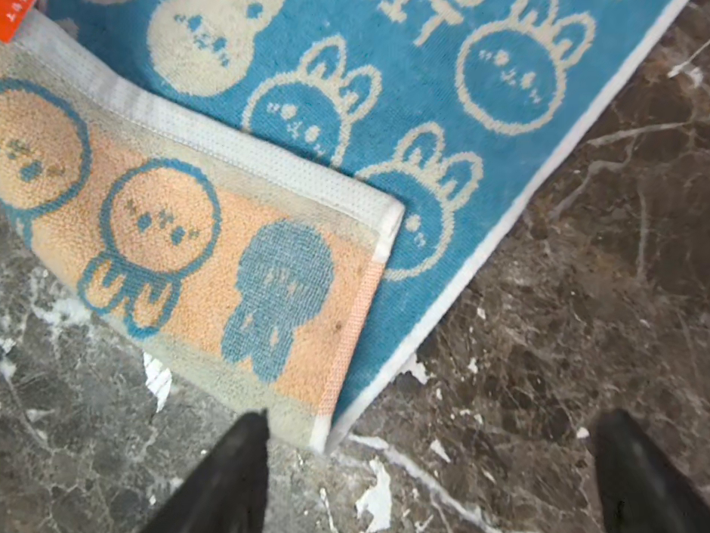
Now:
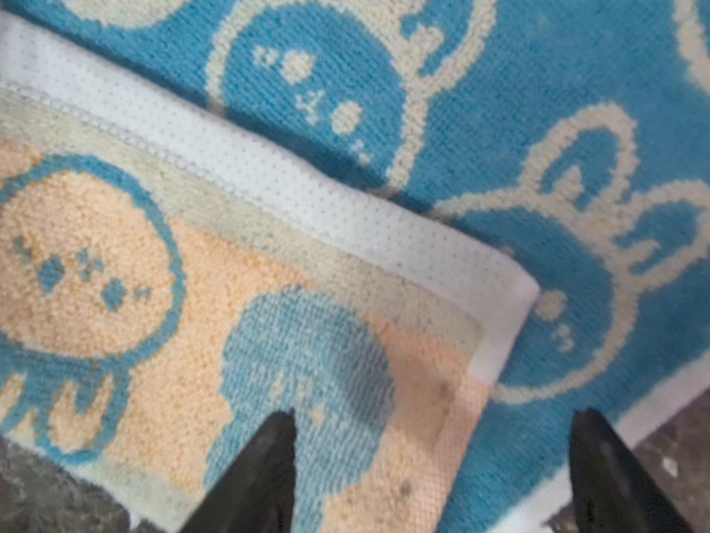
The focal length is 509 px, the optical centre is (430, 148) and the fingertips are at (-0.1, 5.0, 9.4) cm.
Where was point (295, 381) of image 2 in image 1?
[280, 271]
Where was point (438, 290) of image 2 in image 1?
[356, 216]
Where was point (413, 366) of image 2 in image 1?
[343, 257]
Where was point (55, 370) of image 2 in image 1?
[141, 276]
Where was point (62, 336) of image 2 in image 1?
[146, 256]
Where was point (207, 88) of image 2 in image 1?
[242, 123]
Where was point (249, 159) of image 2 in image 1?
[262, 154]
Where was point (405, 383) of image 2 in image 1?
[339, 266]
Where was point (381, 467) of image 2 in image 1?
[326, 312]
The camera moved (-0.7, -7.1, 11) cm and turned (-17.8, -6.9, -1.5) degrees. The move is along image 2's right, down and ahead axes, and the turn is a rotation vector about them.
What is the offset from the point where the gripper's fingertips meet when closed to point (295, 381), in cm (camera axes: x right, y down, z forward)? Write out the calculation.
In image 1: (280, 271)
Lens distortion: small
With the camera's turn undone = (280, 271) rotated by (17.8, 6.9, 1.5) degrees = (347, 106)
Disparity in y = 106 - 381 = -275 px
Pixels from centre = 106 - 148 = -42 px
Depth = (focal length × move down - pixels from centre × move ahead) / disparity = (509 × (-7.1) - (-42) × 11) / (-275) = (-3613.9 - (-462)) / (-275) = -3151.9 / (-275) = 11.5 cm
Right of the camera ≈ -3.1 cm
Down from the camera ≈ 4.9 cm
Offset = (right, down, depth) - fingertips = (-3.1, 4.9, 11.5) - (-0.1, 5.0, 9.4) = (-3.0, -0.1, 2.1) cm
Would the fingertips close on that exact spot? no
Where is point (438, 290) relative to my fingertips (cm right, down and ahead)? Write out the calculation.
In image 1: (356, 216)
Lens distortion: small
With the camera's turn undone = (356, 216) rotated by (17.8, 6.9, 1.5) degrees = (418, 55)
Disparity in y = 55 - 290 = -235 px
Pixels from centre = 55 - 148 = -93 px
Depth = (focal length × move down - pixels from centre × move ahead) / disparity = (509 × (-7.1) - (-93) × 11) / (-235) = (-3613.9 - (-1023)) / (-235) = -2590.9 / (-235) = 11.0 cm
Right of the camera ≈ 0.2 cm
Down from the camera ≈ 2.9 cm
Offset = (right, down, depth) - fingertips = (0.2, 2.9, 11.0) - (-0.1, 5.0, 9.4) = (0.3, -2.1, 1.6) cm
Would the fingertips close on that exact spot? no
